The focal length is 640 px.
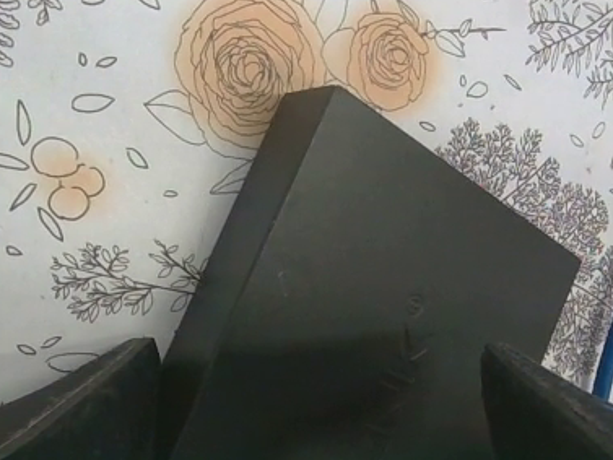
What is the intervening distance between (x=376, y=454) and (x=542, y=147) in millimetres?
117

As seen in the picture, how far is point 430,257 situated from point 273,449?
0.06 m

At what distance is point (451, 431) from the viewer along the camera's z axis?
0.17 metres

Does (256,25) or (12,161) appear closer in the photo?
(12,161)

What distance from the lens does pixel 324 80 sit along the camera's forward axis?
0.555ft

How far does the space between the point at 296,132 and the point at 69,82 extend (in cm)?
5.0

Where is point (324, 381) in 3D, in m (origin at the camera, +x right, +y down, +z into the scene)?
(0.004, 0.035, 0.147)

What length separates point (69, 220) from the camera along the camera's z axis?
0.14m

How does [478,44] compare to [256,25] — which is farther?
[478,44]

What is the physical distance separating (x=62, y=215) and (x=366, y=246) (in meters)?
0.07

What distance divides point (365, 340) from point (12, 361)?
79 millimetres

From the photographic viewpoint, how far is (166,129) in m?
0.15

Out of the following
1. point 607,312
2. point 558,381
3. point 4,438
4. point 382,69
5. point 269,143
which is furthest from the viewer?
point 607,312

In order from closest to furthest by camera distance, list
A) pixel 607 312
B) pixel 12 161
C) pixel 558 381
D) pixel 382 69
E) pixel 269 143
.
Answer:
1. pixel 558 381
2. pixel 12 161
3. pixel 269 143
4. pixel 382 69
5. pixel 607 312

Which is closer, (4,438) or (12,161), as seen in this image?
(4,438)

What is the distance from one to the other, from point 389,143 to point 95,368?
0.266ft

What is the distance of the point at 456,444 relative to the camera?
0.17 metres

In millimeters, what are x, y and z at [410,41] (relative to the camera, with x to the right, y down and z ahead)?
(29, -52, 181)

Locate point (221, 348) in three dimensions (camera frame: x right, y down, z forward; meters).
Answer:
(-0.018, 0.025, 0.134)

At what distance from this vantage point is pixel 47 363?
14.1 centimetres

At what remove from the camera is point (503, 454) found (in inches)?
5.05

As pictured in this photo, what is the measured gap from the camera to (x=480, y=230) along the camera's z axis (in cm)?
16.6

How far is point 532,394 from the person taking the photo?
0.11 metres
